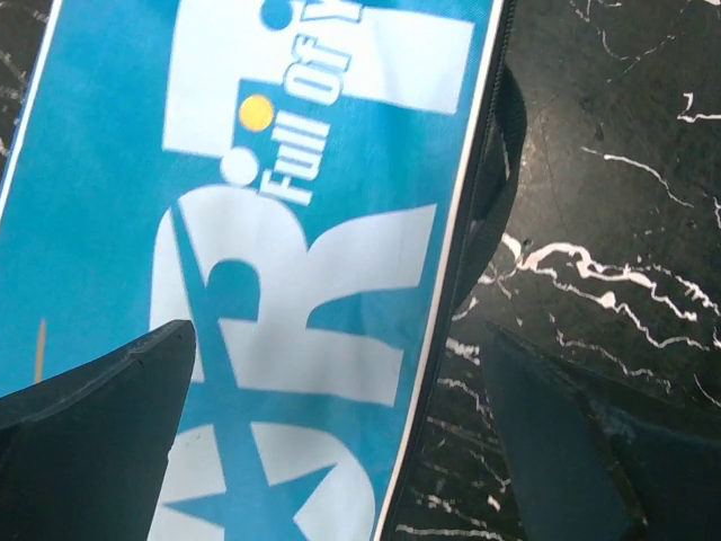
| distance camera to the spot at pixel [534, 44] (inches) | 7.7 |
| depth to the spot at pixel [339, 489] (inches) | 8.2 |
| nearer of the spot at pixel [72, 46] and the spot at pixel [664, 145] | spot at pixel [72, 46] |
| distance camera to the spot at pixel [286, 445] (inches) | 8.0 |
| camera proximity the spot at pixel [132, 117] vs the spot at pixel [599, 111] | spot at pixel [132, 117] |
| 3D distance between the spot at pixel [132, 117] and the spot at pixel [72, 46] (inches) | 1.3 |
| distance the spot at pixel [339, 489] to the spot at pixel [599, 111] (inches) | 7.5 |
